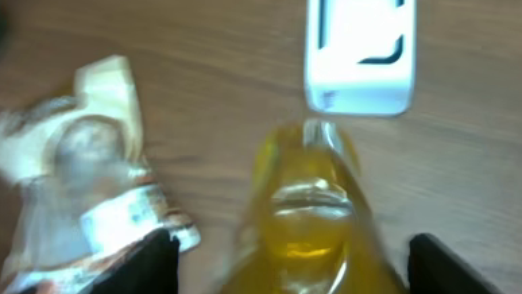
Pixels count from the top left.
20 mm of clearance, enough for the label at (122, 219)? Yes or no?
No
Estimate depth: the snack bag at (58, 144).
397 mm
